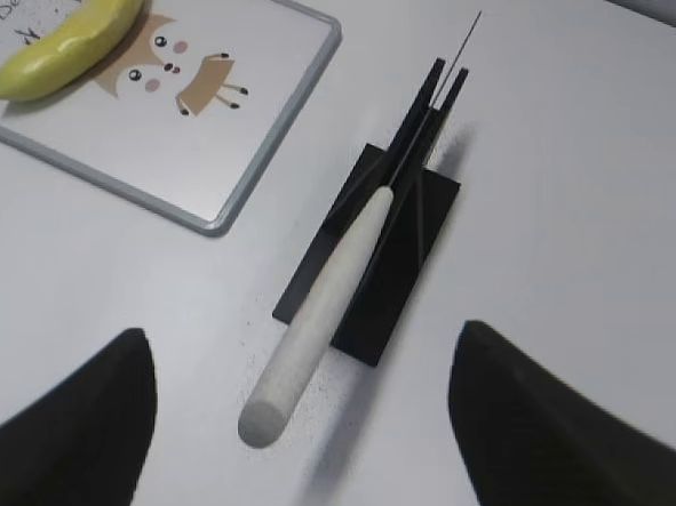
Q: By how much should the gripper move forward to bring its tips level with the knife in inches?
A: Roughly 4.3in.
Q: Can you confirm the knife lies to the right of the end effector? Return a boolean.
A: True
